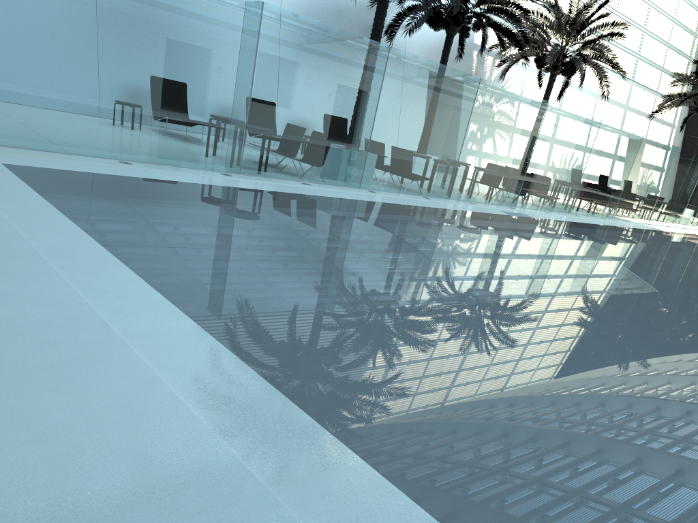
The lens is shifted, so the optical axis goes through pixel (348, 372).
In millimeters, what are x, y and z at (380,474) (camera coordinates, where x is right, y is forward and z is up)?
(146, 2738, -475)

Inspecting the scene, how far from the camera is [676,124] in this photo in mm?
34304

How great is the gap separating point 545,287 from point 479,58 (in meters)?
18.3

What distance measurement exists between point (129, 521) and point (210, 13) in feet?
29.9

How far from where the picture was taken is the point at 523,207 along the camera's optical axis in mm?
16196

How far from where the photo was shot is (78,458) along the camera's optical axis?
2305mm

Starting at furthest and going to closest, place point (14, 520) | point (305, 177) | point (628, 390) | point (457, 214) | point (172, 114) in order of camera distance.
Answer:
1. point (457, 214)
2. point (305, 177)
3. point (172, 114)
4. point (628, 390)
5. point (14, 520)

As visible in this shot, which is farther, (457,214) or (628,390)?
(457,214)

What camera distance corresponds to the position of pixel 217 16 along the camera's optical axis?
898 cm

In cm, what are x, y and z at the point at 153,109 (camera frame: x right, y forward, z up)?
(-296, 898, 396)

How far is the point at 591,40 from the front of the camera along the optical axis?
2044 cm

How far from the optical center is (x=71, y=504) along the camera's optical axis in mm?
2069

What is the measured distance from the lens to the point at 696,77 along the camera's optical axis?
75.1ft

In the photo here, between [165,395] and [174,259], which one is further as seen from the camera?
[174,259]

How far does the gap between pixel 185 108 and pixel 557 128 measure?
1047cm

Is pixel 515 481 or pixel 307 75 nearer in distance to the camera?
pixel 515 481

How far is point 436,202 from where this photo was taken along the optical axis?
1315 cm

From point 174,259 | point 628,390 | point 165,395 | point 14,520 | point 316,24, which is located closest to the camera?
point 14,520

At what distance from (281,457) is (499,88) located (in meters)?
13.4

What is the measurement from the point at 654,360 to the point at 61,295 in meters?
4.93

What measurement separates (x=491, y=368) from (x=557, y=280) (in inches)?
168

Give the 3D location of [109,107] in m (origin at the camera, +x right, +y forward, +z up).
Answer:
(-3.46, 8.59, 3.82)

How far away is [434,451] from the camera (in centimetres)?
305
